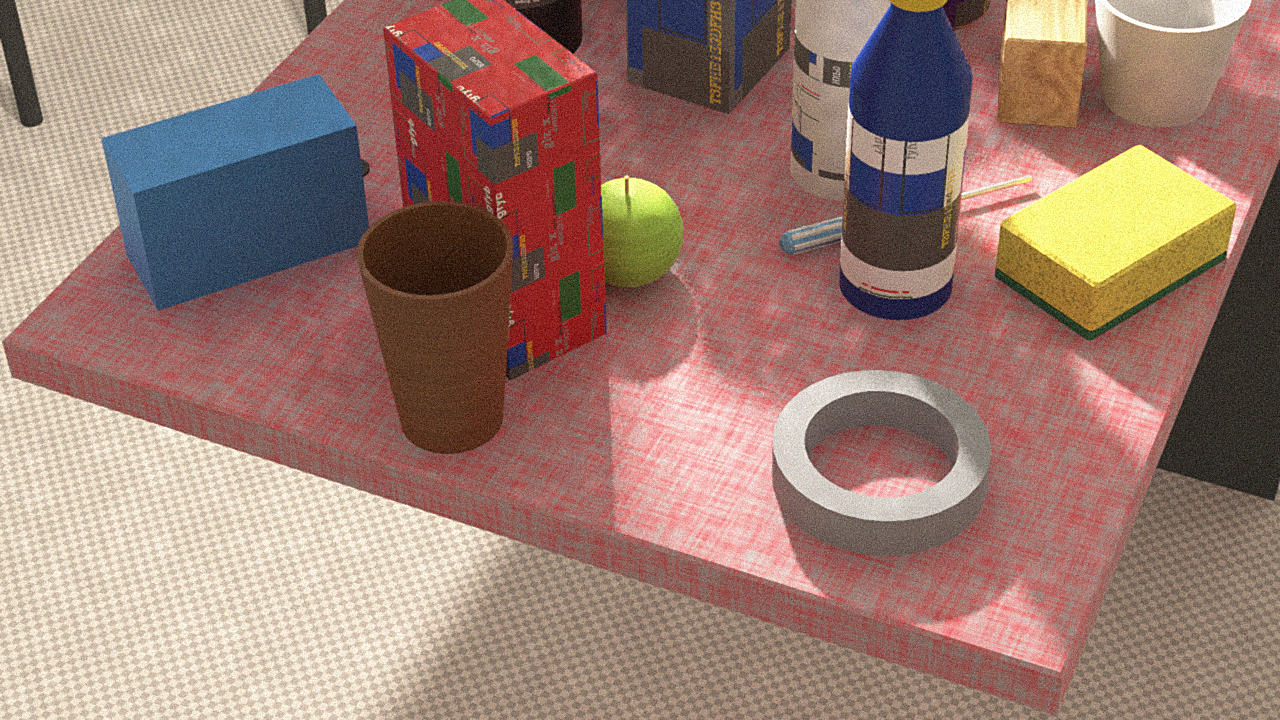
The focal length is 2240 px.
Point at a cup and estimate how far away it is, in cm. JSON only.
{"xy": [444, 332], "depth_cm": 107.1}
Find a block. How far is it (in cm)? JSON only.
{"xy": [1042, 62], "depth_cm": 130.7}
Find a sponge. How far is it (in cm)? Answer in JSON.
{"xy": [1114, 241], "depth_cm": 119.3}
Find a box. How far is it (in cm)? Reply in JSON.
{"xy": [508, 158], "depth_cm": 108.6}
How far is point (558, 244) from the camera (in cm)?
114.1
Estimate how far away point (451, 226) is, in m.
1.11
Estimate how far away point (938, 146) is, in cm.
113.4
